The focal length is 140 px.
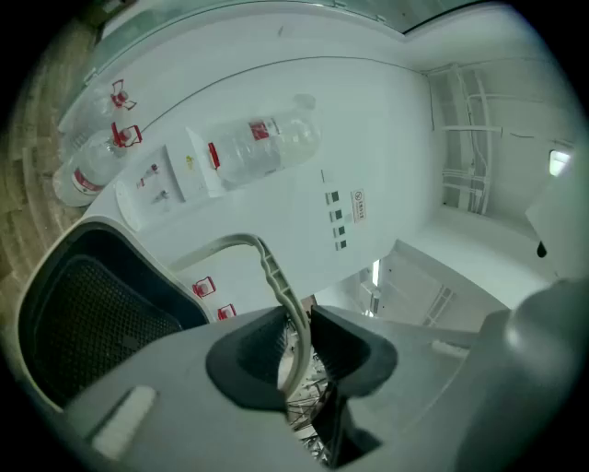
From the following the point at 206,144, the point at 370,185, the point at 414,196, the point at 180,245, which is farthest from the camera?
the point at 414,196

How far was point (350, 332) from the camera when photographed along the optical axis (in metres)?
0.07

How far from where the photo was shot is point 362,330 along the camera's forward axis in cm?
6.3

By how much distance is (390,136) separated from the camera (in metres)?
0.86

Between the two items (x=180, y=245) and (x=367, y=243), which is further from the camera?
(x=367, y=243)

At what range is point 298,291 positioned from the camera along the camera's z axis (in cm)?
109.3

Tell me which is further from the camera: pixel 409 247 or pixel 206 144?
pixel 409 247

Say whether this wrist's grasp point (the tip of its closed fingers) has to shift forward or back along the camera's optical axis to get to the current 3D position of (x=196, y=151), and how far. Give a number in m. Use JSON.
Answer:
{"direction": "forward", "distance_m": 0.256}

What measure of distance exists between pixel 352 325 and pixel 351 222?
1.03 meters

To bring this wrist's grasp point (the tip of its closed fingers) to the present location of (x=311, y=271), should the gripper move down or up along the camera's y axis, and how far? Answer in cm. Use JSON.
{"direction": "down", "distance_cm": 21.5}

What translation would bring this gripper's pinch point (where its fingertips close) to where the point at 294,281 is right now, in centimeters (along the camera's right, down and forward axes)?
(-4.0, 29.0, 93.2)

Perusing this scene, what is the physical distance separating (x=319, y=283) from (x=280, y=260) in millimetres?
432

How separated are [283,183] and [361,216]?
0.65 metres

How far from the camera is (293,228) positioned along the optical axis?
2.917 feet

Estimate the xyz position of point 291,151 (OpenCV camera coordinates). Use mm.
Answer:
(-28, -352, 518)

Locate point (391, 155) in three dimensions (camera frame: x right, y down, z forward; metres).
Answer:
(0.771, -0.677, 0.922)

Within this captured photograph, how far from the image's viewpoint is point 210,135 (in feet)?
1.43

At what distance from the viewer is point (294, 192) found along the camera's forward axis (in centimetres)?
80.8

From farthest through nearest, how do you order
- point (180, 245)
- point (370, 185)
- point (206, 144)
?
point (370, 185) → point (180, 245) → point (206, 144)

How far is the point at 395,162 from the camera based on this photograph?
958 millimetres

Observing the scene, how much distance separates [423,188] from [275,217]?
1.64 meters

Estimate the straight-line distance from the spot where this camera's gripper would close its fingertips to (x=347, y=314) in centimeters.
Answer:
3.7

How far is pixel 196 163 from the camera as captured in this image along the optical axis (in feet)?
1.24

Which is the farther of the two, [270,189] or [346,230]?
[346,230]

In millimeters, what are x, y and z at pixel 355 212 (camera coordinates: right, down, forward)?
(436, -187, 998)

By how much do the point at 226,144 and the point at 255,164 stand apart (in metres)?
0.13

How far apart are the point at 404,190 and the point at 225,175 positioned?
144.5 centimetres
